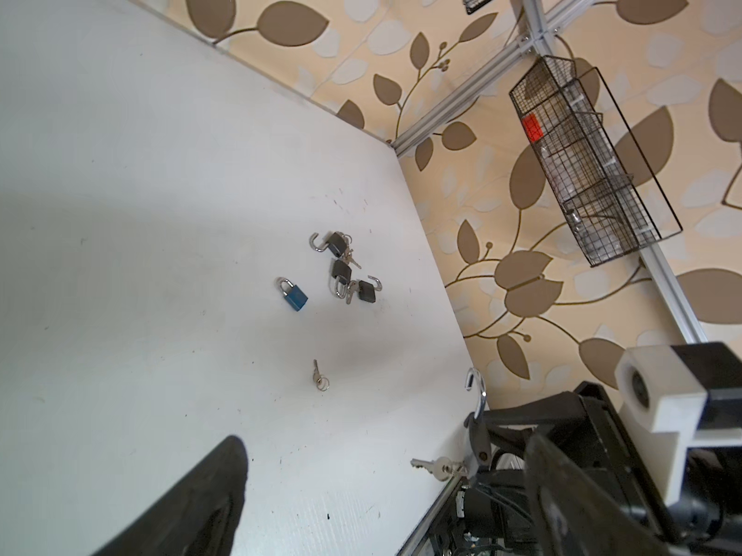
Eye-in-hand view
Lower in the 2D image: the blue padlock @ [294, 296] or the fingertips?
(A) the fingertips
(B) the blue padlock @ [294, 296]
A
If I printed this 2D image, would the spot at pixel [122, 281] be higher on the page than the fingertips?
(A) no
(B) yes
B
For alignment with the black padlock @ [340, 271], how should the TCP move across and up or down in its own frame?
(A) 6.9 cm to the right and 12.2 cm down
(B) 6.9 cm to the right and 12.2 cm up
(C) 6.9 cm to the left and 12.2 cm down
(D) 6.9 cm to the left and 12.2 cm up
C
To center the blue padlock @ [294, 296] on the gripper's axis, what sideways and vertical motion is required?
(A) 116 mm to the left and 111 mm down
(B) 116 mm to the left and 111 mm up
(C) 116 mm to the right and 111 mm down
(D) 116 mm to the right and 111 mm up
A
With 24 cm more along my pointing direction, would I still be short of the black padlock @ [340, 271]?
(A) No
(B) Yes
B
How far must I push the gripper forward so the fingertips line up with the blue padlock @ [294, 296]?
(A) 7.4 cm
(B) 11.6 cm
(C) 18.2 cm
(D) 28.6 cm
D
